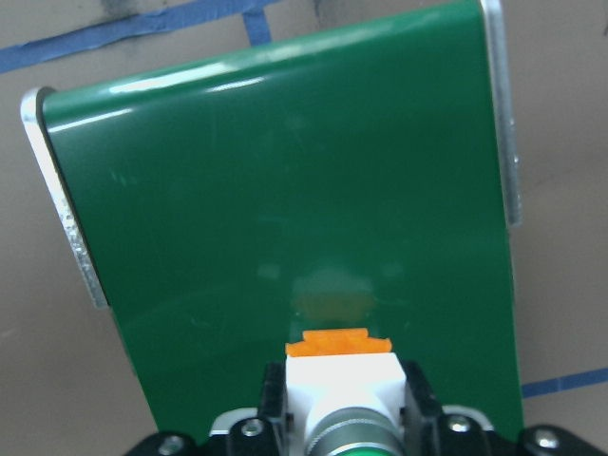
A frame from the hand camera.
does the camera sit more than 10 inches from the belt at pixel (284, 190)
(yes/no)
no
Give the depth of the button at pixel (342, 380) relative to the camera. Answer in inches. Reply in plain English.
The button at pixel (342, 380) lies at roughly 5.2 inches from the camera.
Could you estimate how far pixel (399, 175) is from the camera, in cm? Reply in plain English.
Pixel (399, 175) appears at a camera distance of 15.4 centimeters.
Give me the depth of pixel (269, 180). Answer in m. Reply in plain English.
The camera sees pixel (269, 180) at a depth of 0.153 meters.
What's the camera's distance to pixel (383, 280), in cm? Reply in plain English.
In this image, the depth of pixel (383, 280) is roughly 15.9 centimeters.
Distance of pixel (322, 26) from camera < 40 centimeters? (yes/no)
yes
